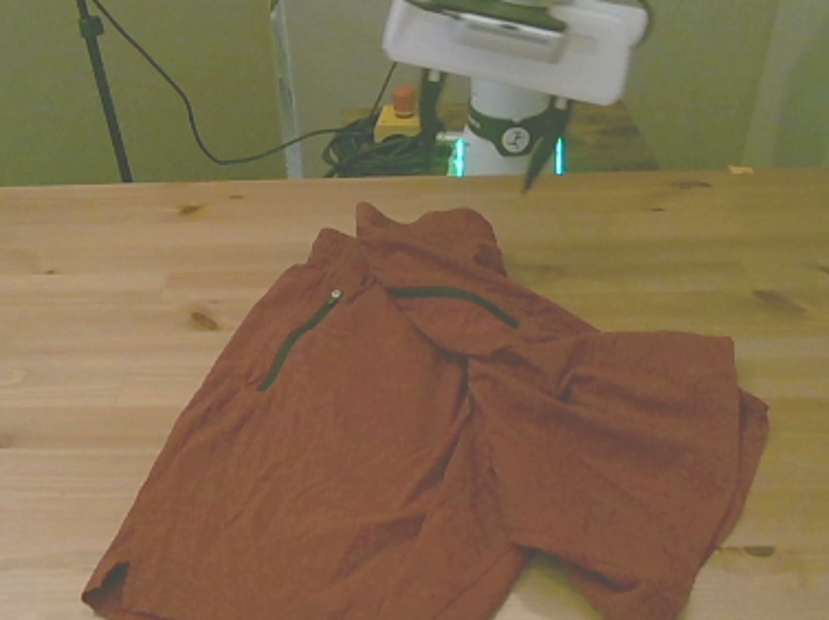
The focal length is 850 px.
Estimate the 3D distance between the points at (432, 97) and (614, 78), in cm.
15.1
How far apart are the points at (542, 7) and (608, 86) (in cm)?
8.5
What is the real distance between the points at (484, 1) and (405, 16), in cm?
6.5
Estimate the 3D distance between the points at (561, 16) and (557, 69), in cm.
4.3
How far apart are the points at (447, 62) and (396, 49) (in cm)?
4.3
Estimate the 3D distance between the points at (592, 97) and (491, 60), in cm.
8.8
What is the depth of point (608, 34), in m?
0.667
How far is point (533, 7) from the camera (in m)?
0.661
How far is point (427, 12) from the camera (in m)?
0.690
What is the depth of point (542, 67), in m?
0.691
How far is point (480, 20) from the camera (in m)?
0.685
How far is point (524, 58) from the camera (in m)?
0.690
